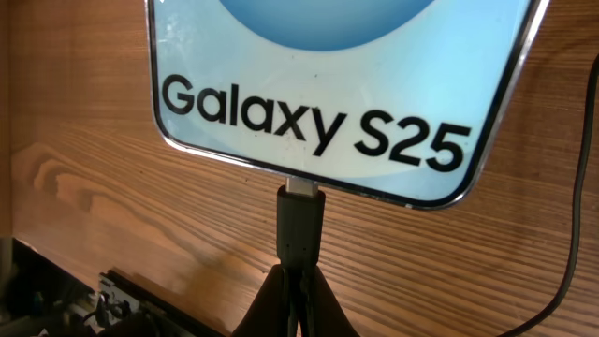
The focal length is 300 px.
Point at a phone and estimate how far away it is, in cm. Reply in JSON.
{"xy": [340, 93], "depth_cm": 5.7}
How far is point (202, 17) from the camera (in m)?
0.061
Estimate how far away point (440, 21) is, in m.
0.050
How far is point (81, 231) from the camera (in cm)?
55.4
